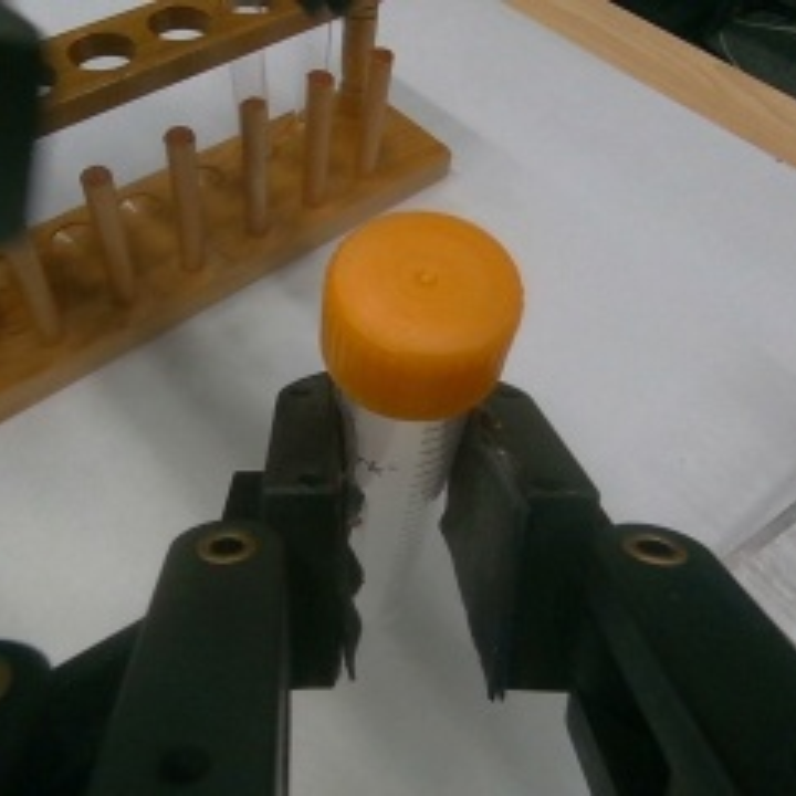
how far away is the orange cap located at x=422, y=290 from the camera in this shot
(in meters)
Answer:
0.06 metres.
